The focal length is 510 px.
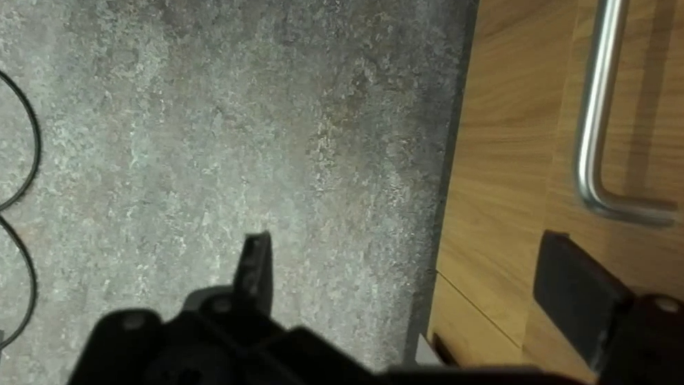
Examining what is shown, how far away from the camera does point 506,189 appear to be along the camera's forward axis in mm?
615

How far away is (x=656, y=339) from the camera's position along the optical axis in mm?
101

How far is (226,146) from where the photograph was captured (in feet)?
2.924

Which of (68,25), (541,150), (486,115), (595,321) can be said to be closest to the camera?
(595,321)

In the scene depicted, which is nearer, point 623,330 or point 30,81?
point 623,330

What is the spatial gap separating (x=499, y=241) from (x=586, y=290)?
496mm

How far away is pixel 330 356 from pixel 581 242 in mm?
419

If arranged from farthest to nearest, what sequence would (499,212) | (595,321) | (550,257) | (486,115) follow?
(486,115), (499,212), (550,257), (595,321)

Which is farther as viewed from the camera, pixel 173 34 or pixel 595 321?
pixel 173 34

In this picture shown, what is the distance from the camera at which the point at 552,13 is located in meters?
0.568

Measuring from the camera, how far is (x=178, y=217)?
897mm

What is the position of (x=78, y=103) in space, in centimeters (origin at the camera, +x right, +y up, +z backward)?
(-46.7, 15.7, -86.3)

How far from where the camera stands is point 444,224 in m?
0.814

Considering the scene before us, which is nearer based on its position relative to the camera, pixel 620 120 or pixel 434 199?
pixel 620 120

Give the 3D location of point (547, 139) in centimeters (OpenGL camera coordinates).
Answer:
(21.1, 5.4, -53.6)

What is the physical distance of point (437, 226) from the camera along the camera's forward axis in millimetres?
940

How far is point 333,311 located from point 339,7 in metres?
0.546

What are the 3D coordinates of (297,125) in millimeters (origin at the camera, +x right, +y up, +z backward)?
(-79, 120, -898)

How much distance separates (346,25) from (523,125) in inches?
16.39

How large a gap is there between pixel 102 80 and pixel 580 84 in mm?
750

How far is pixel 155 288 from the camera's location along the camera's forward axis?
0.906 meters

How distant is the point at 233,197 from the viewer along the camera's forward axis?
35.49 inches

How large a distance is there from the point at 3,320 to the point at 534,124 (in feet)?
3.095
